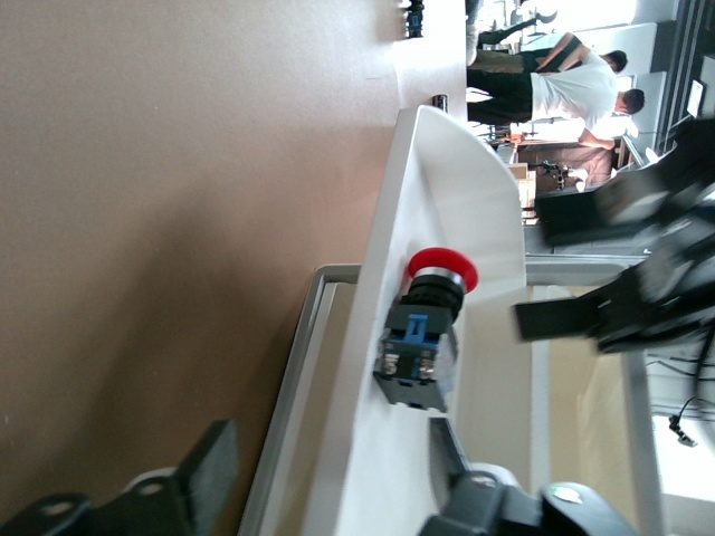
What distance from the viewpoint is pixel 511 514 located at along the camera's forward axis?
0.10 m

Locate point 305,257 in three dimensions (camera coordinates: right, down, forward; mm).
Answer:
(-55, -15, 433)

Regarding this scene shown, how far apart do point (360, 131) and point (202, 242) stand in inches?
12.74

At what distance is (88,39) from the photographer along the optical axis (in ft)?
0.71

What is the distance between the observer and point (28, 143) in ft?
0.63

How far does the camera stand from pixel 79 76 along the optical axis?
21.3 centimetres

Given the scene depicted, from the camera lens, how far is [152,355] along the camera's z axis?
0.853ft

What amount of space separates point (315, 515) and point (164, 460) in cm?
16.2

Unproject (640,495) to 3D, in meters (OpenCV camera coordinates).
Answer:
(0.181, 0.144, 0.277)

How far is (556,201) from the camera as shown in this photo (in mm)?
258

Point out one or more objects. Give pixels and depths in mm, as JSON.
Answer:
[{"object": "button", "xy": [421, 346], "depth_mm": 190}, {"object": "wall", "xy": [369, 446], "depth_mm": 195}]

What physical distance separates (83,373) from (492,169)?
271 mm

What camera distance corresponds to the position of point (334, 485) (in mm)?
159

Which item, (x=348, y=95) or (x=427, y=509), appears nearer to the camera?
(x=427, y=509)

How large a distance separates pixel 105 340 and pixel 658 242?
1.003 ft

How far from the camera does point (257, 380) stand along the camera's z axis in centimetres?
36.3

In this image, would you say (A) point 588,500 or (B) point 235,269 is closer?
(A) point 588,500

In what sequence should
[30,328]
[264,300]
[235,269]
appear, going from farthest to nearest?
1. [264,300]
2. [235,269]
3. [30,328]
